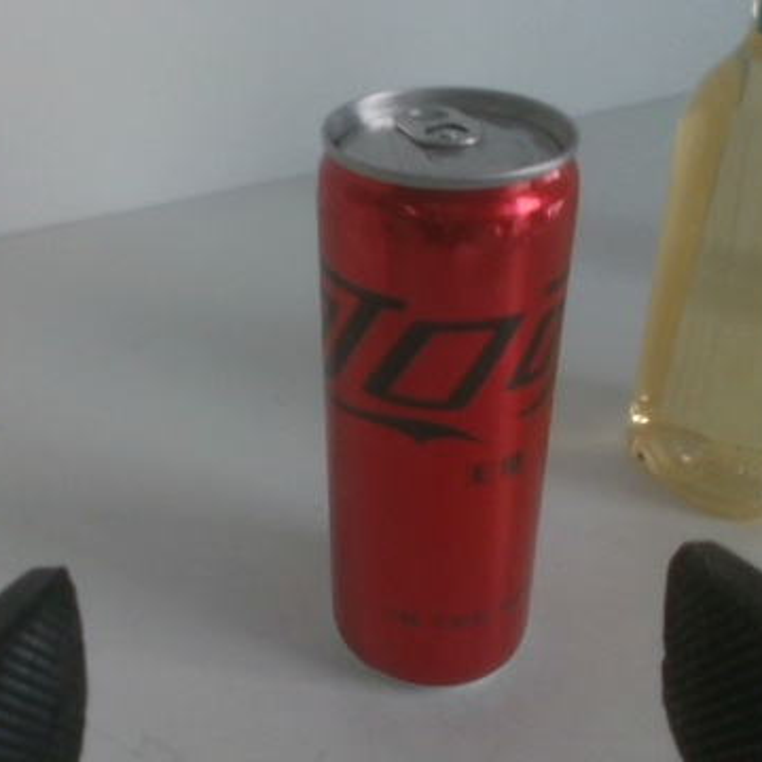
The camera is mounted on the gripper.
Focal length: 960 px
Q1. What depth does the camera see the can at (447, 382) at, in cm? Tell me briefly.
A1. In camera coordinates, the can at (447, 382) has a depth of 20.2 cm.

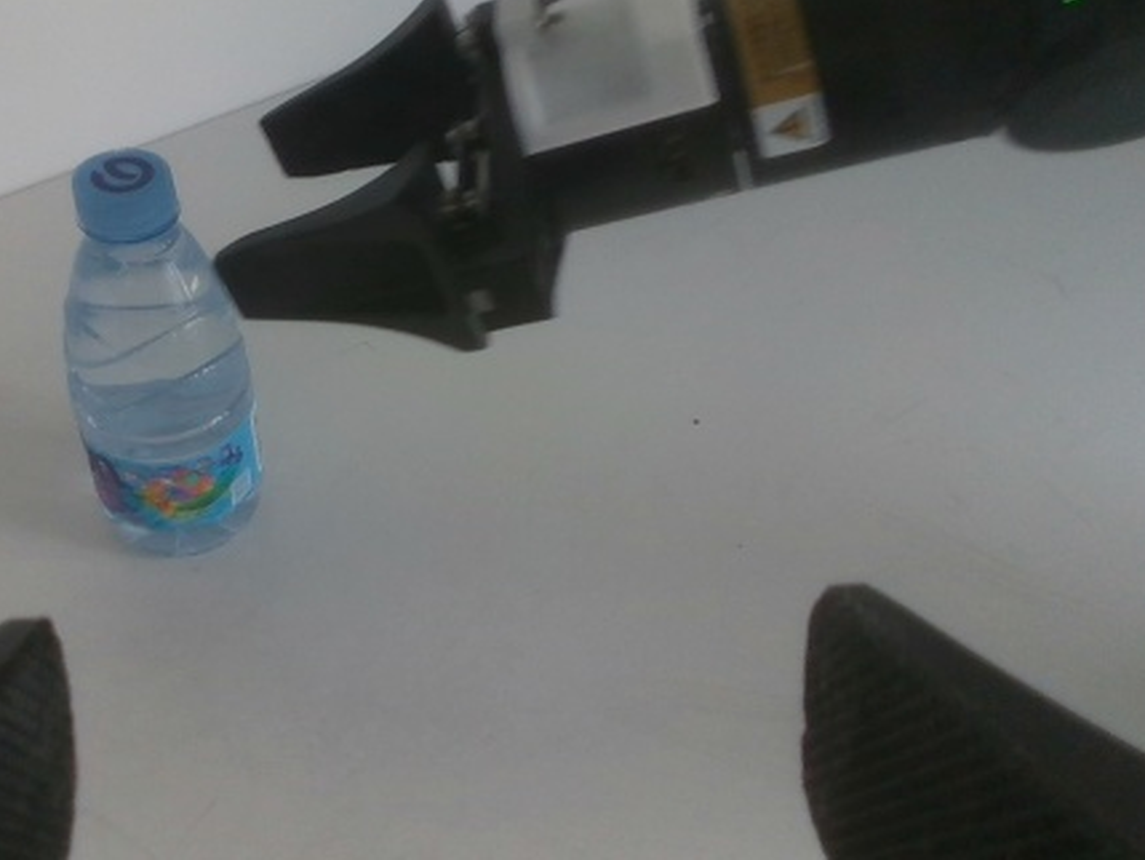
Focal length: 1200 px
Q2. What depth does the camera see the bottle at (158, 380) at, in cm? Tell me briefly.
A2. In camera coordinates, the bottle at (158, 380) has a depth of 41.7 cm.

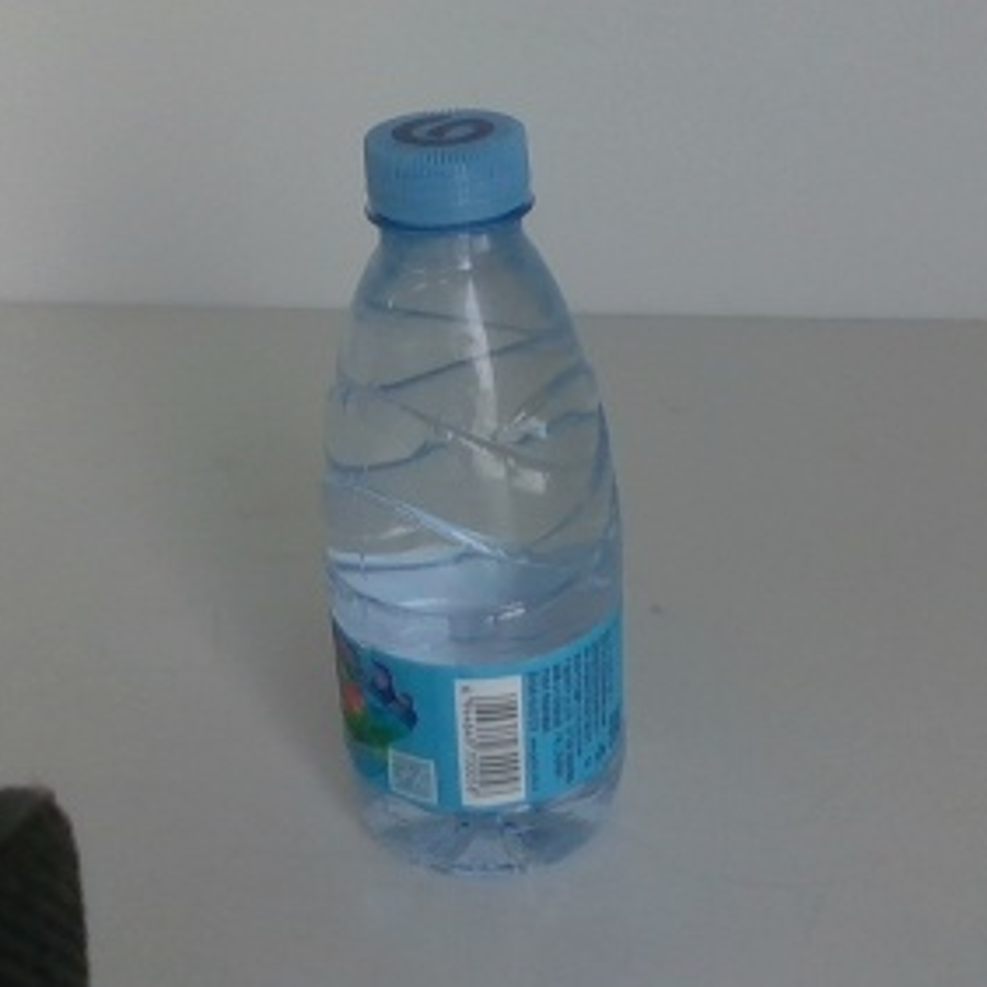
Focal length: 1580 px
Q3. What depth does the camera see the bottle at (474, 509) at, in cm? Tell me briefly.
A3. In camera coordinates, the bottle at (474, 509) has a depth of 31.8 cm.

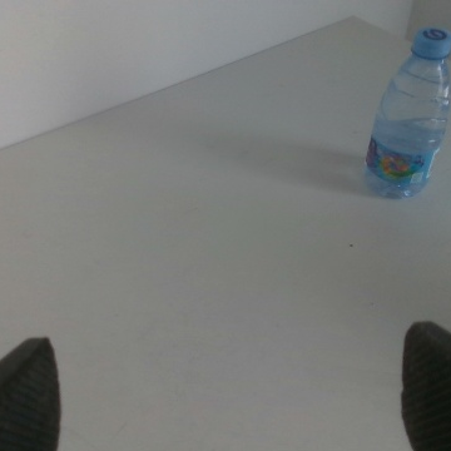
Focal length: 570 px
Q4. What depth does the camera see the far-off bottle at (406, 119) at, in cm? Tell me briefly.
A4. In camera coordinates, the far-off bottle at (406, 119) has a depth of 51.3 cm.

